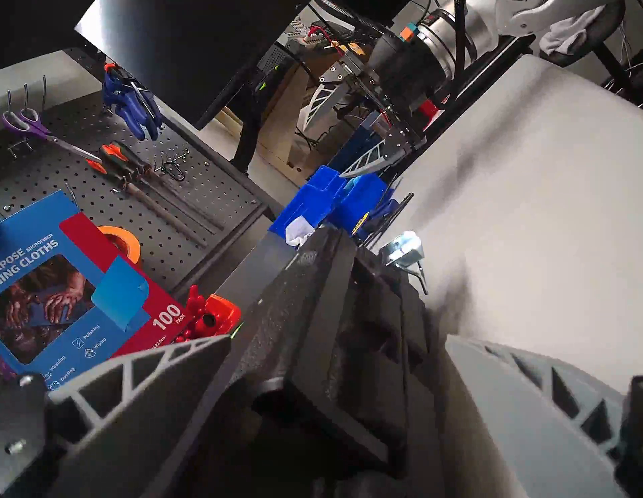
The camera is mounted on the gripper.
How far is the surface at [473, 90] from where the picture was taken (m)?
approx. 0.682 meters
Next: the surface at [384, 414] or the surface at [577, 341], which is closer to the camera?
the surface at [384, 414]
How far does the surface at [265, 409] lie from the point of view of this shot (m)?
approx. 0.090 meters
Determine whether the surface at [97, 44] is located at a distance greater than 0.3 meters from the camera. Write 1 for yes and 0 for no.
1
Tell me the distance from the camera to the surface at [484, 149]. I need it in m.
approx. 0.403 meters
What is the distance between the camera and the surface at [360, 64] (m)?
approx. 0.380 meters
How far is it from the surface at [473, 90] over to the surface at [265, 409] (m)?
approx. 0.798 meters
